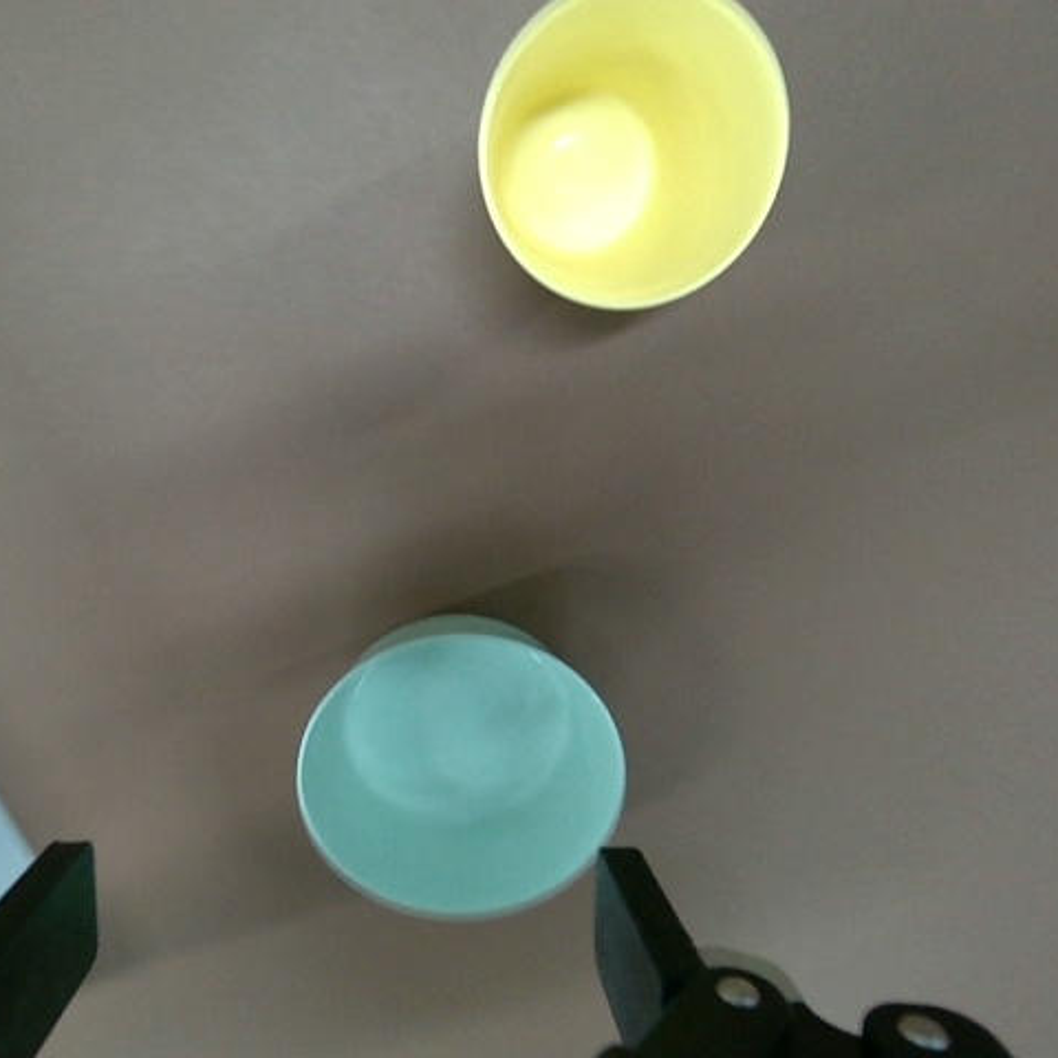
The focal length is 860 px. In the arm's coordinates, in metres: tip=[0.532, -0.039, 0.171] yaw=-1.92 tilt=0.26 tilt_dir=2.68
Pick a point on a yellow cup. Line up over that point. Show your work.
Yellow cup: pixel (633, 122)
Going straight down, the gripper lands at: (388, 541)
Gap right in the picture ≈ 0.084 m
Gap up in the picture ≈ 0.147 m
Picture right, in the arm's axes = (cos(yaw), sin(yaw)) = (cos(-1.92), sin(-1.92)) = (-0.342, -0.940)
Picture up, in the arm's axes = (-sin(yaw), cos(yaw)) = (0.940, -0.342)
Move = gap right × picture right + gap up × picture up = 0.084 × (-0.342, -0.940) + 0.147 × (0.940, -0.342) = (0.109, -0.129) m
New position = tip + move = (0.532, -0.039) + (0.109, -0.129) = (0.641, -0.168) m
Length of the move = √(0.109² + (-0.129)²) = 0.169 m
Lined up before moving (within 0.02 m)? 0.169 ≥ 0.02, so no
